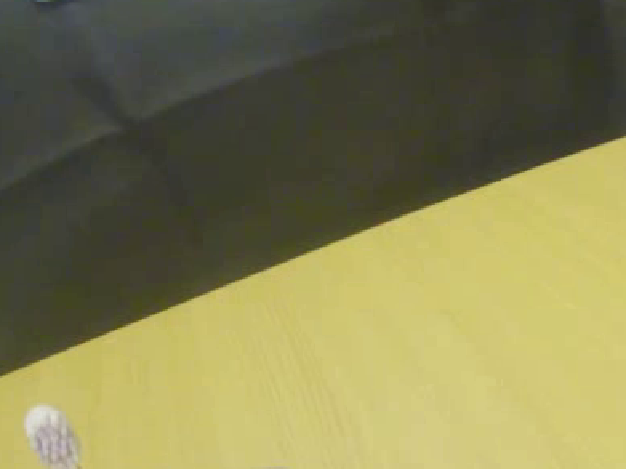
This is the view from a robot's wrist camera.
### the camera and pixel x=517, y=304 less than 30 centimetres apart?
no

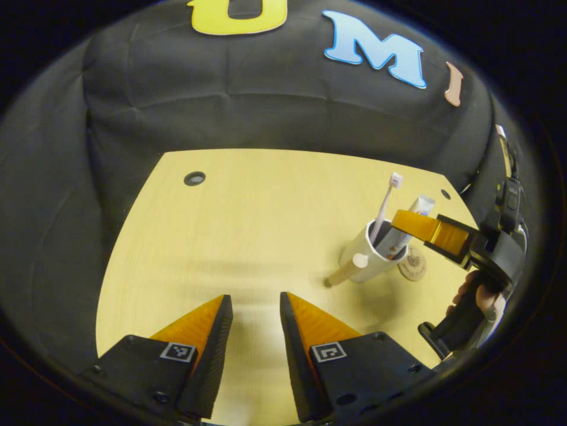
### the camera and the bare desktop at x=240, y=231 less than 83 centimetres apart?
yes

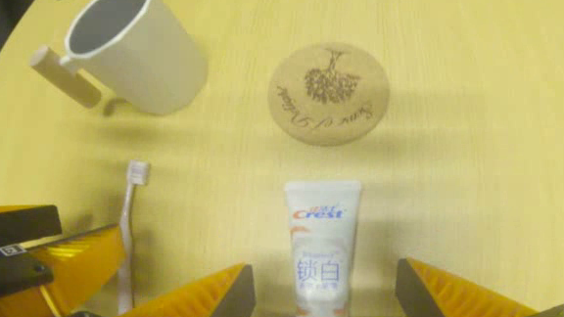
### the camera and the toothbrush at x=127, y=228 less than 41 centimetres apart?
yes

